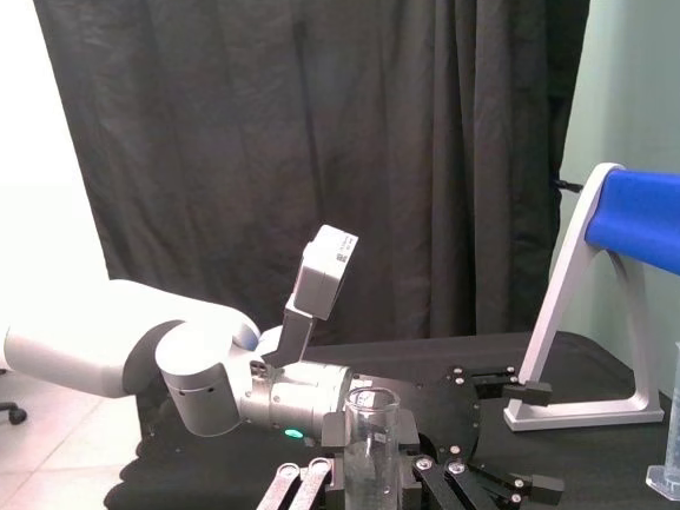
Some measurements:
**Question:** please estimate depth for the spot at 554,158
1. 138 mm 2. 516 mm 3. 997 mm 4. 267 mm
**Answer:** 3

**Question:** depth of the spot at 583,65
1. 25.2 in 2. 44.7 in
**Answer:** 2

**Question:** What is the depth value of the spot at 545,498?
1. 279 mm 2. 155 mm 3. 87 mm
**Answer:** 1

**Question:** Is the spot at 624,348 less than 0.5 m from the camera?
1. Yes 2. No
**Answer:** 2

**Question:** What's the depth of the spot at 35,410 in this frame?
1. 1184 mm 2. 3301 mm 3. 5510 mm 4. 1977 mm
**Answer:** 4

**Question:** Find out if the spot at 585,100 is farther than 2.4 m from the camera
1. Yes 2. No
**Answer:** 2

